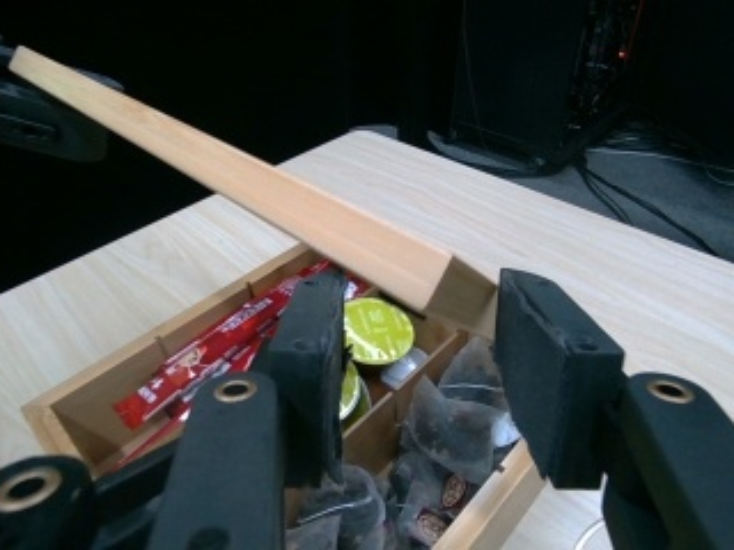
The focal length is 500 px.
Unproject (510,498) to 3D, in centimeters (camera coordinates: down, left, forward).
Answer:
(10.7, -6.8, 23.6)

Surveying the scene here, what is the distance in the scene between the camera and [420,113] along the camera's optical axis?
180.4 cm

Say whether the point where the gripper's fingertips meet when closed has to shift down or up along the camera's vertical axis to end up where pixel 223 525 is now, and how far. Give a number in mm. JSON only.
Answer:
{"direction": "down", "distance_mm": 17}

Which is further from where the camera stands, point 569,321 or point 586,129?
point 586,129

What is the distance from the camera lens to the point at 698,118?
1653mm

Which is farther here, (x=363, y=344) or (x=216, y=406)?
(x=363, y=344)

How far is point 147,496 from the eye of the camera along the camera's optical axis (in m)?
0.062

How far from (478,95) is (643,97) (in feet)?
2.240

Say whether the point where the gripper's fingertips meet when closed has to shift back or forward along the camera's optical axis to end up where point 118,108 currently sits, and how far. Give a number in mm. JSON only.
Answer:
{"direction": "forward", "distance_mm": 64}

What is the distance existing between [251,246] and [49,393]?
0.257 m

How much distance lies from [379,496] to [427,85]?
1724mm

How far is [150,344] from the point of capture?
31.4cm

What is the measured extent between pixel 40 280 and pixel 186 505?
1.761 ft

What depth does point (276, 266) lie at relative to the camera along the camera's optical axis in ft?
1.208

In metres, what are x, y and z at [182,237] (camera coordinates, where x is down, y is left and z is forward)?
(-0.040, 0.197, 0.537)

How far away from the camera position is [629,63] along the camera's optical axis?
1.960 meters

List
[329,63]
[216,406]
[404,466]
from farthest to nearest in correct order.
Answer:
[329,63] → [404,466] → [216,406]

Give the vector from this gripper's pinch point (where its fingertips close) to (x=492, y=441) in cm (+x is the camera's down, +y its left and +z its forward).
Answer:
(8.1, -5.4, 14.7)

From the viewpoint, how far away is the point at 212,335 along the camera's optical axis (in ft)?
1.020

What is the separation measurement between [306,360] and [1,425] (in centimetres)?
40.2

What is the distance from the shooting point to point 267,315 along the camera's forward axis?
32.2 cm

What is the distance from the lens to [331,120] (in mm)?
1363

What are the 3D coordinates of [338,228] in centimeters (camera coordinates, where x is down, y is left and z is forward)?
(-0.9, 0.5, 9.6)

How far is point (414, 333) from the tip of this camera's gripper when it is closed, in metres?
0.209

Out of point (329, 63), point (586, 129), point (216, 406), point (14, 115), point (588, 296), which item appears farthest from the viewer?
point (586, 129)

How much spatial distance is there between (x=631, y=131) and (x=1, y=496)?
248.6 centimetres
